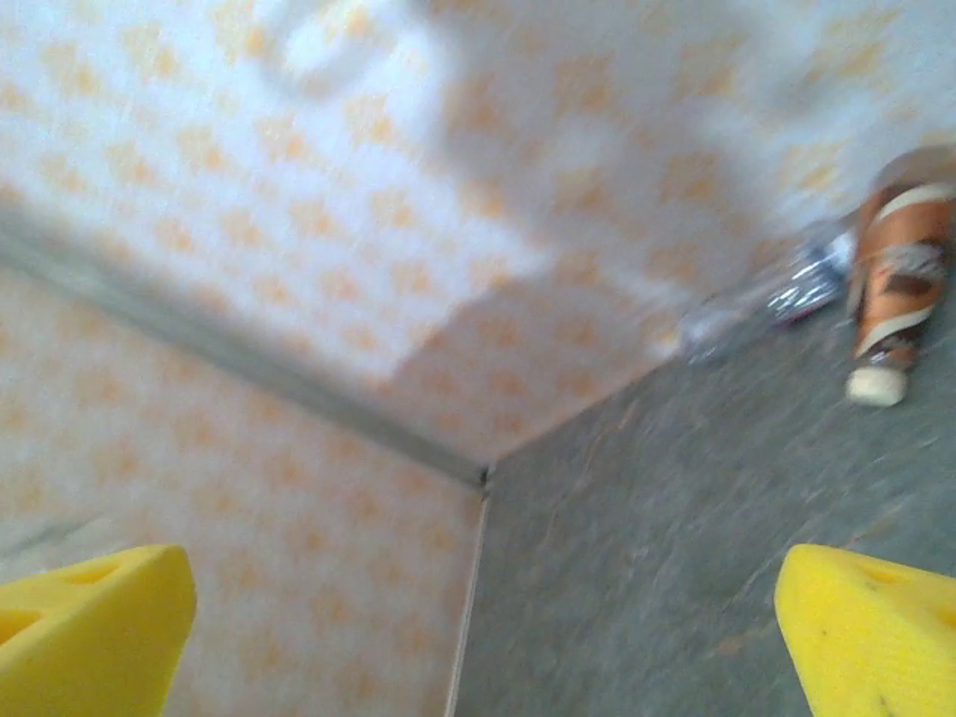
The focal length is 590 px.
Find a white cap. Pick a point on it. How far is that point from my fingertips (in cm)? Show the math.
Where the fingertips would meet: pixel (486, 573), depth ≈ 9.3 cm
White cap: pixel (874, 384), depth ≈ 41.3 cm
Forward = object depth - fingertip depth = 41.3 - 9.3 = 32.0 cm
Right of the fingertips ≈ 27.8 cm
Down from the fingertips ≈ -1.3 cm
Straight-line distance = √(forward² + right² + down²) = √(32.0² + 27.8² + (-1.3)²) = 42.4 cm
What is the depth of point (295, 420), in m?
0.83
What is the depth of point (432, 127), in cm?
51.5
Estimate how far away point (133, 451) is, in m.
0.69
